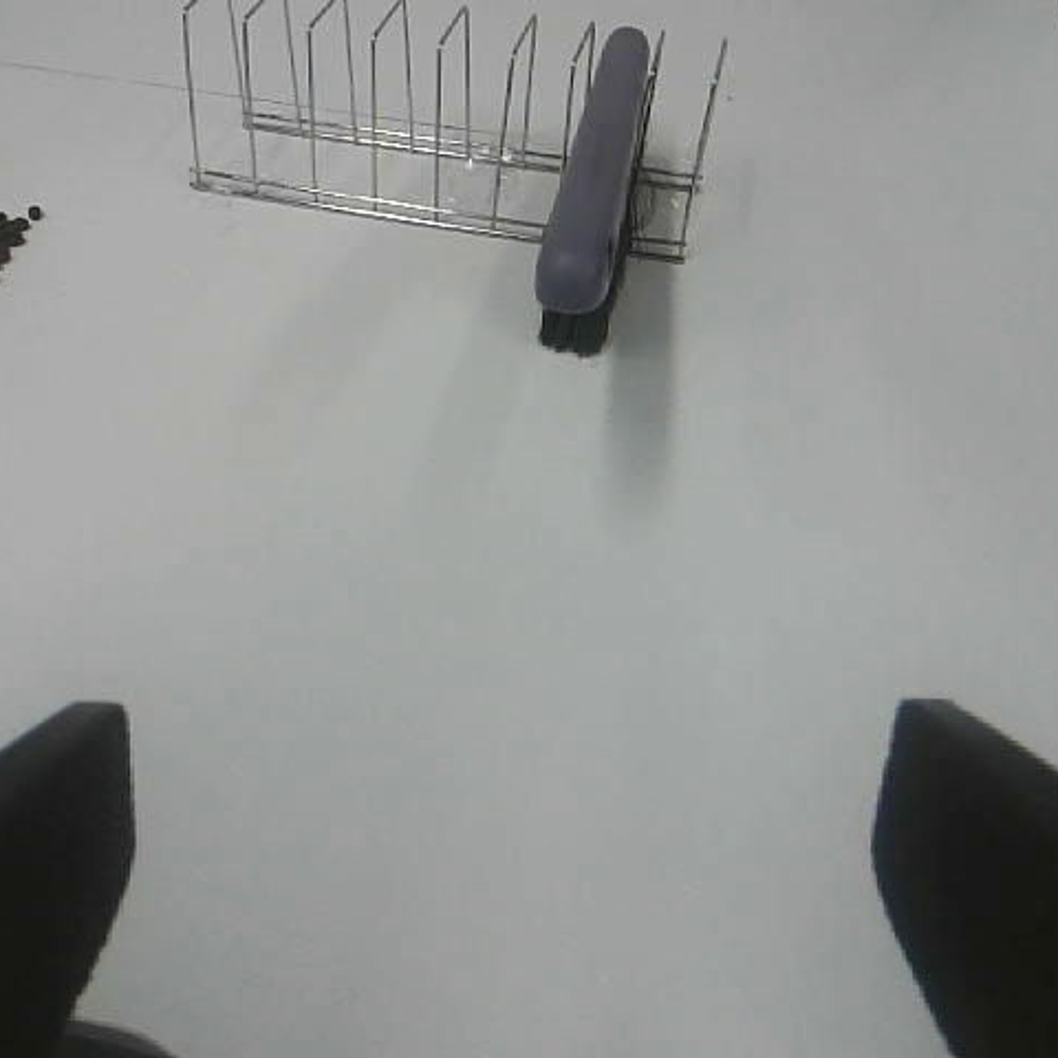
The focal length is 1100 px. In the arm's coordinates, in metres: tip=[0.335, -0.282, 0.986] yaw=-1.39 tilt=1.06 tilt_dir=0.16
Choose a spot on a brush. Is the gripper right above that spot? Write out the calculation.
Brush: at (591, 190)
Spot straight below the gripper: below the picture
Gap right in the picture: about 0.051 m
Gap up in the picture: about 0.356 m
Picture right, in the arm's axes = (cos(yaw), sin(yaw)) = (cos(-1.39), sin(-1.39)) = (0.180, -0.984)
Picture up, in the arm's axes = (-sin(yaw), cos(yaw)) = (0.984, 0.180)
Move = gap right * picture right + gap up * picture up = 0.051 * (0.180, -0.984) + 0.356 * (0.984, 0.180) = (0.359, 0.014) m
Goal = tip + move = (0.335, -0.282) + (0.359, 0.014) = (0.694, -0.268) m
Distance to move = sqrt(0.359^2 + 0.014^2) = 0.359 m
Lined up (within 0.02 m)? 0.359 >= 0.02, so no
